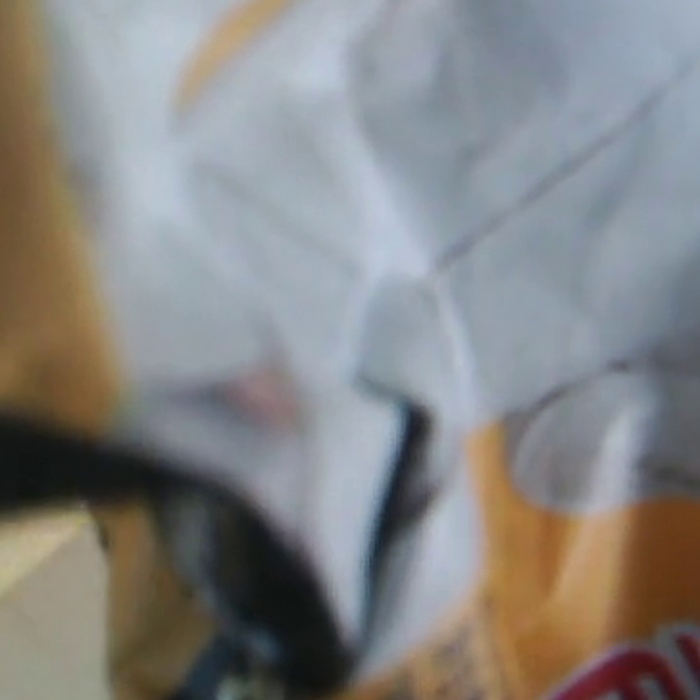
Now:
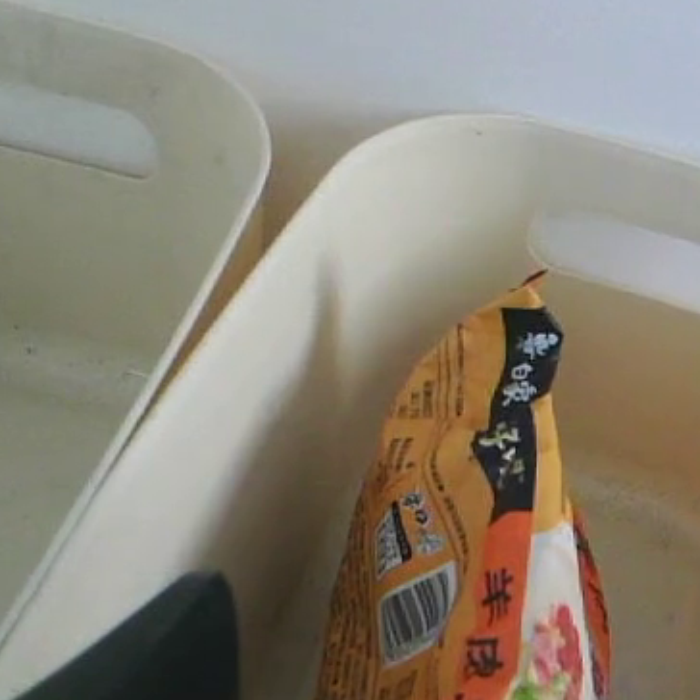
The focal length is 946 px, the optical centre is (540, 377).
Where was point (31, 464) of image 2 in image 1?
out of view
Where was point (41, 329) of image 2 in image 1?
out of view
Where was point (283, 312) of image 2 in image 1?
out of view
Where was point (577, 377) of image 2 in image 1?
out of view
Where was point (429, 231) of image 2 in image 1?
out of view
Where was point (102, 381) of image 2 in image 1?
out of view
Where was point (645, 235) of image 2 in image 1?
out of view
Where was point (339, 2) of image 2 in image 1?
out of view
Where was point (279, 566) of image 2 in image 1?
out of view
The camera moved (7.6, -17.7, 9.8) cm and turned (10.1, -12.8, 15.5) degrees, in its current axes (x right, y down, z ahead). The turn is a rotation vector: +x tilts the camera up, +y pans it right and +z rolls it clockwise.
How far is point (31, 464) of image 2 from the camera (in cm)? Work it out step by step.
Same point in image 1: out of view, so can't triangulate
Depth by eye ≈ 33.0 cm
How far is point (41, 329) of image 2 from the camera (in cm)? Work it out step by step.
Same point in image 1: out of view, so can't triangulate
Depth by eye ≈ 35.6 cm
